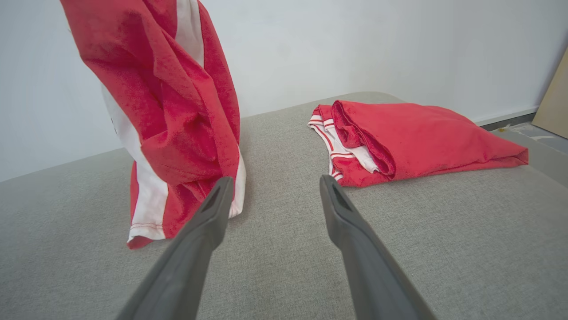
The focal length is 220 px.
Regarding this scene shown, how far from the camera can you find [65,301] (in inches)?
7.33

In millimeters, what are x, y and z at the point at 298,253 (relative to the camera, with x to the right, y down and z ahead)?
(12, 70, 195)

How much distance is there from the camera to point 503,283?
159 mm

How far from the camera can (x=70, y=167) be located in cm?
39.2

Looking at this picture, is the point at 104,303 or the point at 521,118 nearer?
the point at 104,303

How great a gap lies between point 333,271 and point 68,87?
74.6cm

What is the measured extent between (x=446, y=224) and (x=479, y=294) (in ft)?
0.199

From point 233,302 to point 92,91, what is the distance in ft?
2.180

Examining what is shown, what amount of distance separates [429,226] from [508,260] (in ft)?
0.205

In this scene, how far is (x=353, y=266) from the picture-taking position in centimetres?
7.1

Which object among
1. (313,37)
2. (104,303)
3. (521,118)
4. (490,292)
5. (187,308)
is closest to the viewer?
(187,308)

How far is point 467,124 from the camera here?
0.264m

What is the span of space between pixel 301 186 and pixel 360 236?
0.587 feet

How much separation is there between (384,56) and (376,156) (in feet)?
1.737

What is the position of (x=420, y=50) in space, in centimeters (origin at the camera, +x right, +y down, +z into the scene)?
(39.8, -37.1, 62.7)

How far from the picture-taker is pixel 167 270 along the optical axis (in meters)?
0.062

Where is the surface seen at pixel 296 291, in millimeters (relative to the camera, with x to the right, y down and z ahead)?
(8, 94, 174)

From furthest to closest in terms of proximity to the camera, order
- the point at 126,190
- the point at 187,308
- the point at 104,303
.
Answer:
the point at 126,190 > the point at 104,303 > the point at 187,308

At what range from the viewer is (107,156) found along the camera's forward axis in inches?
15.87

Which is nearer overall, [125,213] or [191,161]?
[191,161]

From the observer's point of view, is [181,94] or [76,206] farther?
[76,206]

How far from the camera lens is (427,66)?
65.7 centimetres

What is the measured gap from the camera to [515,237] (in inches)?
7.13
